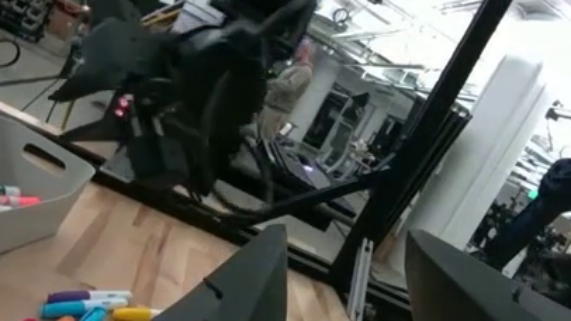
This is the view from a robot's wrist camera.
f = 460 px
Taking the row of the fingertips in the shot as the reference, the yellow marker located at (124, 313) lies below it.
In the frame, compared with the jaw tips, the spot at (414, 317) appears lower.
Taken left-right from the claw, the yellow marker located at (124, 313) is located 201 millimeters left.
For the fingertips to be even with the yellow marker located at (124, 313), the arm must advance 286 millimeters.
